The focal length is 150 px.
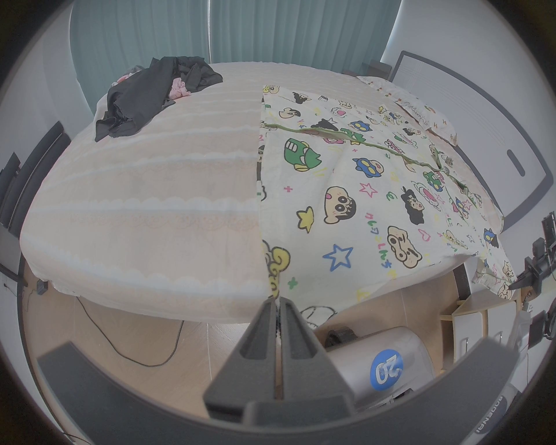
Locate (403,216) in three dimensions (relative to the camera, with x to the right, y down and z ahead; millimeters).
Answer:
(160, -7, 155)

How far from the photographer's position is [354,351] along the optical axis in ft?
0.76

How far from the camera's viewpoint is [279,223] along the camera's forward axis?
0.12m

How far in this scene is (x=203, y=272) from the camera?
0.11 meters

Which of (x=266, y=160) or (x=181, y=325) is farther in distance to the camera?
(x=181, y=325)

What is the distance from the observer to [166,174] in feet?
0.50

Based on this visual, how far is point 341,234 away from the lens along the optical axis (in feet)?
0.44

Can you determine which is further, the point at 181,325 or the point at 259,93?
the point at 181,325

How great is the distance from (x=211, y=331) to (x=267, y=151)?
21.73 inches

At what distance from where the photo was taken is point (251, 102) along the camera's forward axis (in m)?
0.28

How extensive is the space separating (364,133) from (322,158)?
6.21 inches

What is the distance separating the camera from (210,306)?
4.68 inches

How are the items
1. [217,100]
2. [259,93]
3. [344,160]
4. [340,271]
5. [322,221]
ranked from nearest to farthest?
[340,271], [322,221], [344,160], [217,100], [259,93]

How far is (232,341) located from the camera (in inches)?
15.94

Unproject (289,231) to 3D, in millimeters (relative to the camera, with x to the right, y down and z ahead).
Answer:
(10, 7, 121)

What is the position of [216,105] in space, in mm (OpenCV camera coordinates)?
(-133, -257, 266)

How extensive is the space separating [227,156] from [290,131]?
0.342 feet

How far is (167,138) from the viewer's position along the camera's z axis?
0.643ft

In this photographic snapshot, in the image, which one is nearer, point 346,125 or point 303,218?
point 303,218

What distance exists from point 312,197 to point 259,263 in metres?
0.08

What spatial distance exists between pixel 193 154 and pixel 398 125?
1.767ft

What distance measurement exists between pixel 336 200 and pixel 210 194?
0.430 ft

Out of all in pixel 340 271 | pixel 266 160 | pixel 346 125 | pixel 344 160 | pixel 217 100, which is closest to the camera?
pixel 340 271
